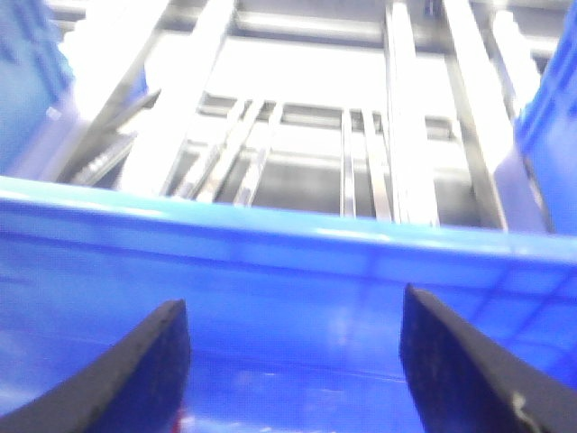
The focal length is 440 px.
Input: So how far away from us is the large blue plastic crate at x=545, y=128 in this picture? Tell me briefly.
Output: 17.7 inches or so.
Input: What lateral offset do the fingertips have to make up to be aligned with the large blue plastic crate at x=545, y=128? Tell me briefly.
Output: Should be 10.2 inches to the right.
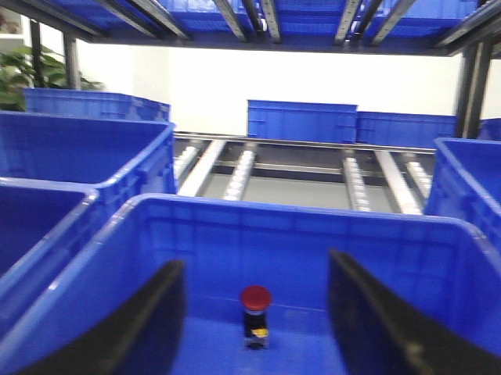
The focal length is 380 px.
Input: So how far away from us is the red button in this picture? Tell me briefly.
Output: 18.1 inches or so.
